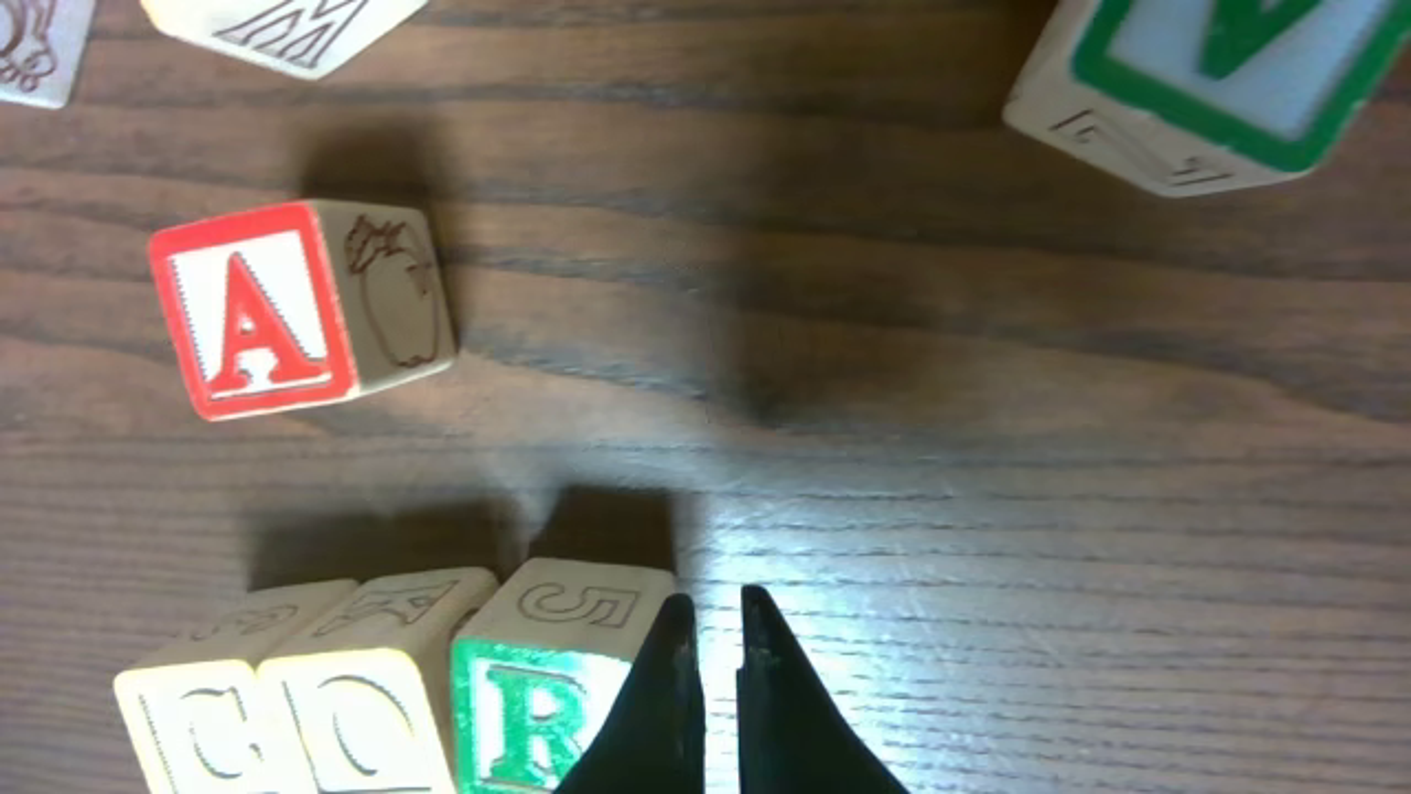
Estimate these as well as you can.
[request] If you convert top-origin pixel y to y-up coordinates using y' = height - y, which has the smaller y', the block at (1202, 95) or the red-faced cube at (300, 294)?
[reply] The red-faced cube.
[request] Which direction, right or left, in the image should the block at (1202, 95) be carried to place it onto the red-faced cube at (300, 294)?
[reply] Left.
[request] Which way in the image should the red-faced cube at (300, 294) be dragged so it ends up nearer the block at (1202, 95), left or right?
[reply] Right.
